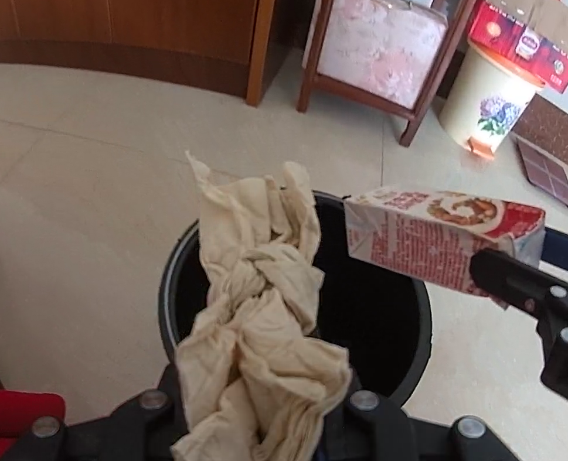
I'd like the distance from the camera to the crumpled beige paper wad seen at [261, 347]. (in centimetres)
8.8 cm

quick check: the spot at pixel [461, 356] or the spot at pixel [19, 333] closer to cam?
the spot at pixel [19, 333]

How far is the spot at pixel [89, 266] from where the picture was taken, in centimetres?
53.1 cm

Tell me the distance from the viewpoint to the spot at pixel [211, 3]. (in centimetres)
66.6 cm

Along the viewing direction, how far away is the spot at pixel [335, 269], in centimetres?
43.0 cm

